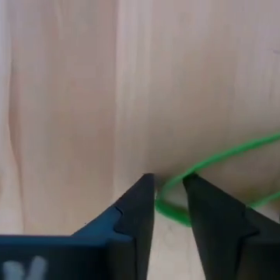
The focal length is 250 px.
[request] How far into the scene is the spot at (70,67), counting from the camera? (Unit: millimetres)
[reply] 96 mm
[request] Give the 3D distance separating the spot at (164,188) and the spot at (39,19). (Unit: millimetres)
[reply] 79 mm
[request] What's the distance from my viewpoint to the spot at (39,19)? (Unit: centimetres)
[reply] 9.4 cm
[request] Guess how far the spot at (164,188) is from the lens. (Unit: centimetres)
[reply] 9.8 cm
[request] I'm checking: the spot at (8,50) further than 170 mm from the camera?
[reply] nope
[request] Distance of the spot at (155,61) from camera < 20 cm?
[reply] yep
